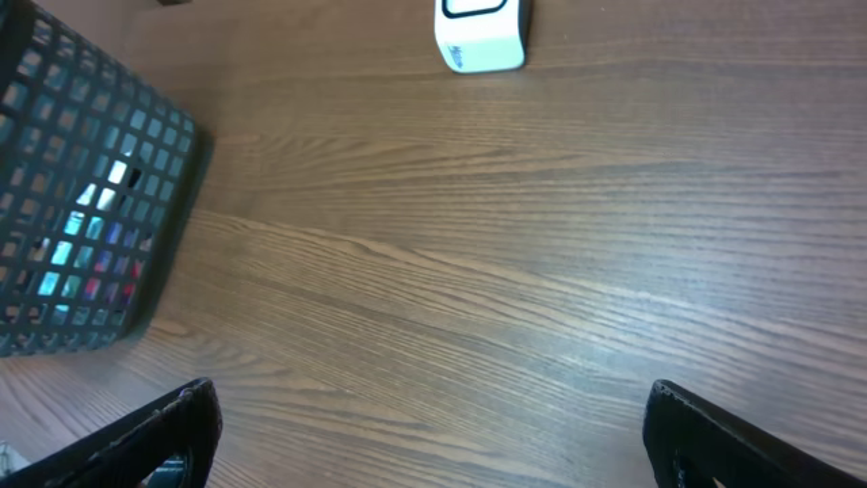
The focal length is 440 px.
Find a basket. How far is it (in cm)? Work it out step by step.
Position in the image: (103, 148)
Endpoints: (104, 53), (104, 344)
Size in pixels = 344 - 53 = 291 px
Physical size ~ 35.9 cm
Distance from the camera = focal length * physical size / size in pixels = 440 * 35.9 / 291 = 54.3 cm
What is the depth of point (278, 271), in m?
0.544
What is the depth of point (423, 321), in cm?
44.4
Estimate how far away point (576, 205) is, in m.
0.410
